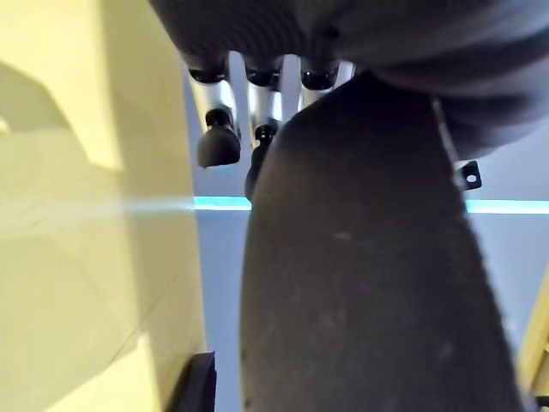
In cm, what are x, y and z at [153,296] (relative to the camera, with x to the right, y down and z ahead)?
(-13.0, 7.5, 27.5)

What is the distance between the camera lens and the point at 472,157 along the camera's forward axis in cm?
7.1

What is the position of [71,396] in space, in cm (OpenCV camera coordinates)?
(-13.3, 11.0, 16.9)

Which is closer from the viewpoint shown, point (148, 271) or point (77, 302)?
point (77, 302)

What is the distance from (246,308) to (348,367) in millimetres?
30

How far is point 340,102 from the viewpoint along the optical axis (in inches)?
2.72

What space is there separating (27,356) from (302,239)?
6.50 inches

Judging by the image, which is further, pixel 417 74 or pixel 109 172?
pixel 109 172

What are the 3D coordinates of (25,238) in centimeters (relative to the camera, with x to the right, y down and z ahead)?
(-12.6, 0.7, 13.2)

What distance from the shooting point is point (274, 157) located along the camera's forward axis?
0.249 feet

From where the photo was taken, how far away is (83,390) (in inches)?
7.09

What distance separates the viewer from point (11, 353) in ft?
0.415

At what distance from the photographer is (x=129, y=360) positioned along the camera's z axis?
0.234 metres

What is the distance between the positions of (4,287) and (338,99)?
0.536 feet

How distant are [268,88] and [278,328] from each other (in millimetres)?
109

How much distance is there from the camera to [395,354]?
50 millimetres

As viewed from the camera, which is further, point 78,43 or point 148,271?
point 148,271

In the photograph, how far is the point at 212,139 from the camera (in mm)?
127

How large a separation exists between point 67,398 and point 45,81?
0.606ft

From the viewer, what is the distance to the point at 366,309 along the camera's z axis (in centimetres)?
5.4

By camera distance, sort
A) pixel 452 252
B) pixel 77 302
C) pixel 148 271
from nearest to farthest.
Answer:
pixel 452 252, pixel 77 302, pixel 148 271

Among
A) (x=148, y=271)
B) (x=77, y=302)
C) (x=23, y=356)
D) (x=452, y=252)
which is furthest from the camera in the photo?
(x=148, y=271)

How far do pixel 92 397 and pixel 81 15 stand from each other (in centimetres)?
25.2
